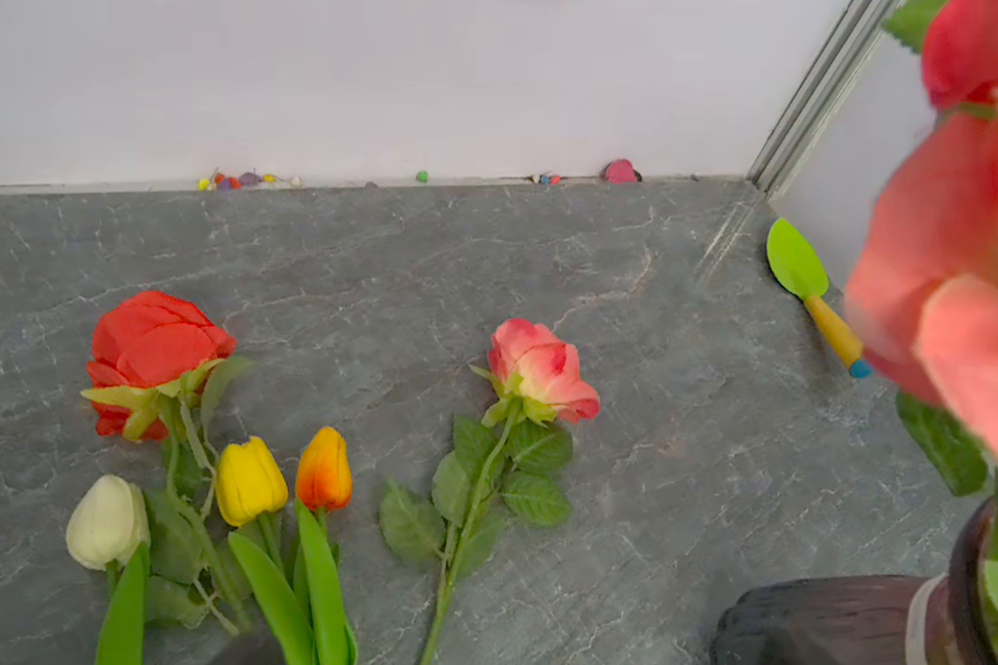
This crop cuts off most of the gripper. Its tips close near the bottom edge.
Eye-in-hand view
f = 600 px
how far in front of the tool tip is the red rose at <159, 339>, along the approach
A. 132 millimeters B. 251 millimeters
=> B
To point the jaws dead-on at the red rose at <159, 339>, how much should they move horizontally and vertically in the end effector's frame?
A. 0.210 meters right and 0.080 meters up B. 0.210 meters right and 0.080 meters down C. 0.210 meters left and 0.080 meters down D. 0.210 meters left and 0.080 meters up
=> C
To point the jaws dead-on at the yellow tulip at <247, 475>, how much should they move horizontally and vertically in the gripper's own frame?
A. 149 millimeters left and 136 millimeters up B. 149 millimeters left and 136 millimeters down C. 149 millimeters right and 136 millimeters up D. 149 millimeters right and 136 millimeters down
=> B
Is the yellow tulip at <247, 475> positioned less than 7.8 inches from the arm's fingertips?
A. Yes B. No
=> B
